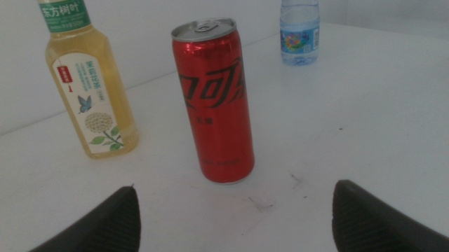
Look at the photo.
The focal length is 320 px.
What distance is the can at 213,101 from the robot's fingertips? 5.7 inches
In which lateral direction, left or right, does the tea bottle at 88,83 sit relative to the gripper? left
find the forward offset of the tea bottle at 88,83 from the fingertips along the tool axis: 8.6 inches
